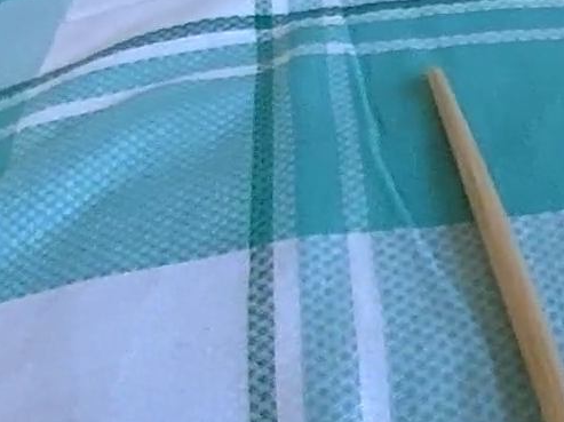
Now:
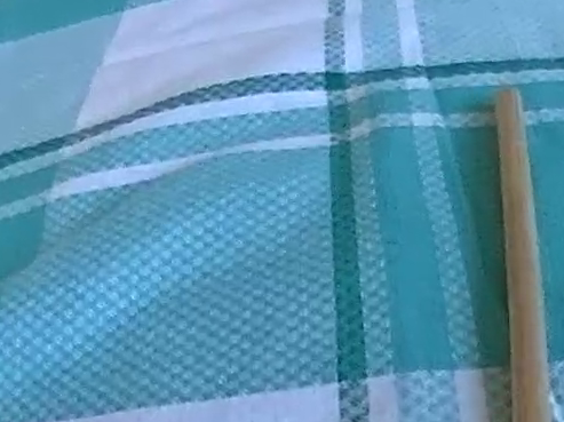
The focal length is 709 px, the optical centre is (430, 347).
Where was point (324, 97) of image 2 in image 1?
[253, 35]
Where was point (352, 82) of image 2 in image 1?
[278, 22]
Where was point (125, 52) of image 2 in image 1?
[84, 10]
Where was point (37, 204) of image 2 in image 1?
[5, 135]
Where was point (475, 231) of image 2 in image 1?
[373, 130]
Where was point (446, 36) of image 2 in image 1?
out of view
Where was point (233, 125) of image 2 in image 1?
[175, 61]
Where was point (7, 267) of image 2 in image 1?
out of view
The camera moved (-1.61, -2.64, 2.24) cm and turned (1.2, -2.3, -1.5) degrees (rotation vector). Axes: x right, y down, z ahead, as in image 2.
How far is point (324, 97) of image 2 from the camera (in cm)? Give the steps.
Same point in image 1: (253, 35)
Lens distortion: too large to triangulate
Estimated depth ≈ 18.2 cm
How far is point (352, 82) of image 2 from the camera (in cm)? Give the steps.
Same point in image 1: (278, 22)
Lens distortion: too large to triangulate
Estimated depth ≈ 18.5 cm
